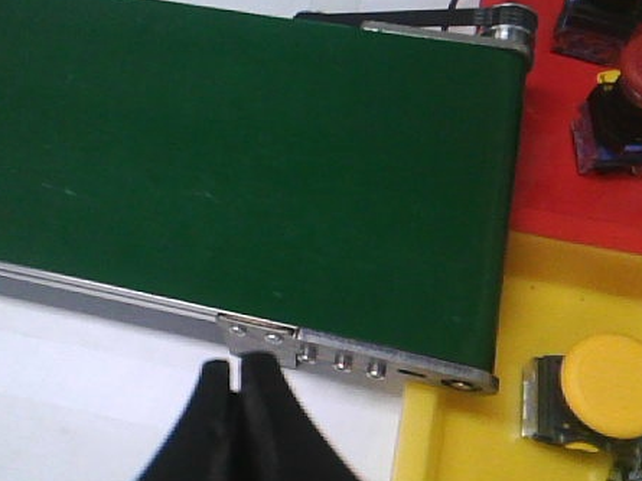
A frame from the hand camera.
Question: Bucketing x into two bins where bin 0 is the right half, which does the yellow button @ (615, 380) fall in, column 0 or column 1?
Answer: column 0

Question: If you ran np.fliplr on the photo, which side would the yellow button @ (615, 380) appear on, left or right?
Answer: left

